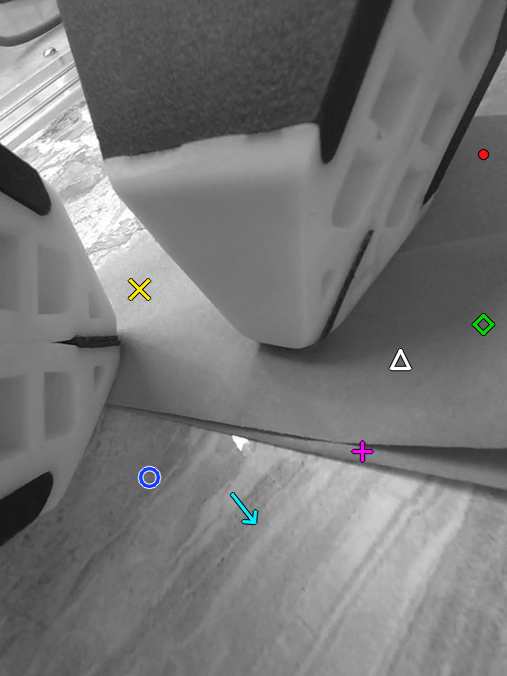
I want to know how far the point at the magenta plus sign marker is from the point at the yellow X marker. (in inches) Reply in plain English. Measured point to point, the point at the magenta plus sign marker and the point at the yellow X marker are 2.6in apart.
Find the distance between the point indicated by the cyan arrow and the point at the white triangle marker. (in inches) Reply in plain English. The Euclidean distance from the point indicated by the cyan arrow to the point at the white triangle marker measures 1.4in.
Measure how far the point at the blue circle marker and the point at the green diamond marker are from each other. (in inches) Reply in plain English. Taking depth into account, the point at the blue circle marker and the point at the green diamond marker are 2.4in apart.
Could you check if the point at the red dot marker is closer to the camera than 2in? Nope
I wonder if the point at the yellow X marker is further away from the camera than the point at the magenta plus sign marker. Yep
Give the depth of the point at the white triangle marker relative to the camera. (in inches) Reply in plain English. The distance from the camera to the point at the white triangle marker is 2.7in.
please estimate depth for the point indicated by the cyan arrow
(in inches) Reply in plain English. From the lens, the point indicated by the cyan arrow is about 2.4in away.
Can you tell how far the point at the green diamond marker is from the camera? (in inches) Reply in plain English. The image puts the point at the green diamond marker at a depth of 2.6in.
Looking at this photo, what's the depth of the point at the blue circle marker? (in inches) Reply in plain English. From the viewpoint of this photo, the point at the blue circle marker is 2.8in away.
